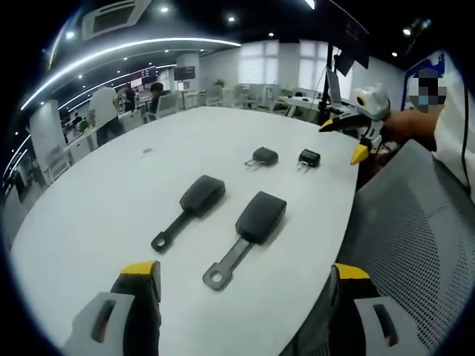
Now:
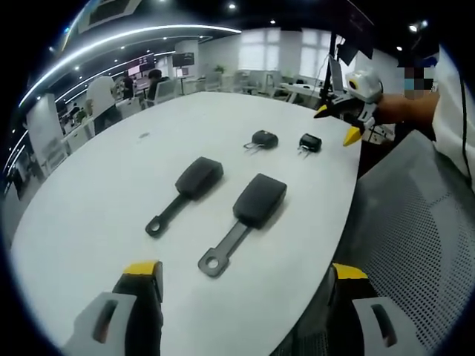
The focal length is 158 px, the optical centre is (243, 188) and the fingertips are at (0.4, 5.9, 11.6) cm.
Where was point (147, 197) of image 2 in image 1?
[151, 213]
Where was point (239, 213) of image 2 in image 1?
[241, 229]
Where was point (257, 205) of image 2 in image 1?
[258, 222]
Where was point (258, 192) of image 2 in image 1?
[260, 209]
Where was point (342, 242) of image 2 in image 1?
[340, 254]
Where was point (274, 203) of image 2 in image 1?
[275, 219]
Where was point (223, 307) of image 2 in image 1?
[227, 318]
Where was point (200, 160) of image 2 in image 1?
[203, 178]
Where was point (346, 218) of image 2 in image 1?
[345, 231]
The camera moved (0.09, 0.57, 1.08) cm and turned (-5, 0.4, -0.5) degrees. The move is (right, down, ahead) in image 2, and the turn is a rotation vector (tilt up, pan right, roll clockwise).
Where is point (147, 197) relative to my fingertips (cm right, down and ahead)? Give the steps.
In image 1: (151, 213)
Lens distortion: too large to triangulate
Estimated depth ≈ 23.5 cm
Right of the camera ≈ -16.6 cm
Down from the camera ≈ 1.5 cm
From the fingertips = (right, down, depth) − fingertips = (-16.6, 1.5, 23.5) − (0.4, 5.9, 11.6) = (-17.0, -4.4, 11.9) cm
Is that point where the fingertips would close? no
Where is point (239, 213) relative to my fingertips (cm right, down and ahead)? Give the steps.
In image 1: (241, 229)
Lens distortion: small
Without the rotation = (241, 229) rotated by (5, -0.4, 0.5) degrees = (240, 215)
Parallax in y = 215 − 213 = 2 px, too small to triangulate
Estimated depth ≈ 20.0 cm
Right of the camera = (x − centre x) × depth ÷ focal length = (239 − 243) × 20.0 ÷ 158 = -0.5 cm
Down from the camera = (y − centre y) × depth ÷ focal length = (213 − 188) × 20.0 ÷ 158 = 3.2 cm
From the fingertips = (right, down, depth) − fingertips = (-0.5, 3.2, 20.0) − (0.4, 5.9, 11.6) = (-0.9, -2.7, 8.4) cm
Is that point where the fingertips would close? no
